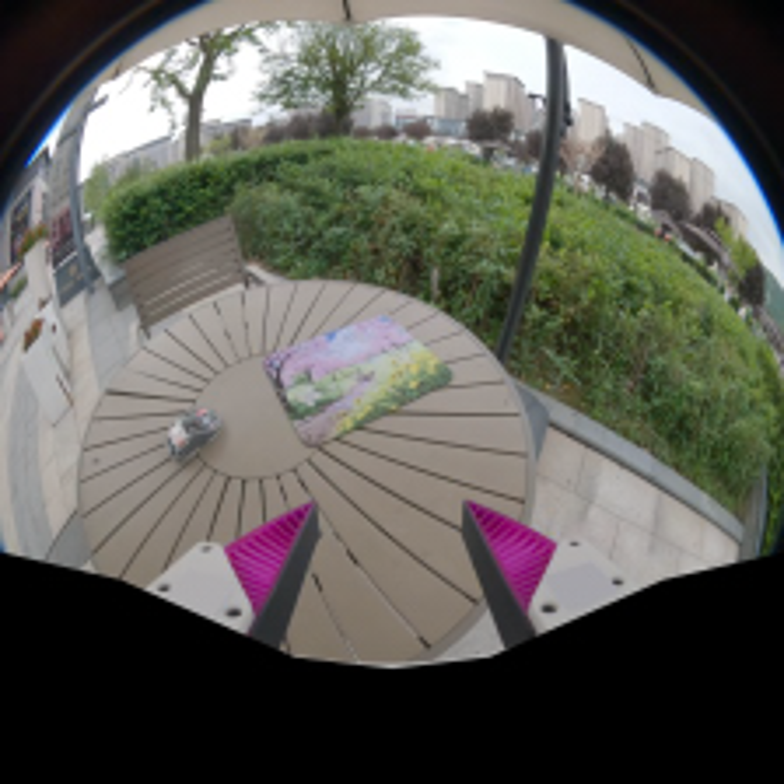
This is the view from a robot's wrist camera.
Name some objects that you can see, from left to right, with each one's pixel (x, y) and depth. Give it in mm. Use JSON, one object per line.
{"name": "brown slatted chair", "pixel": [204, 260], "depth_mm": 947}
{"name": "colorful floral placemat", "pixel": [334, 383], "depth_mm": 480}
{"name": "tree", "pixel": [386, 131], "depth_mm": 3954}

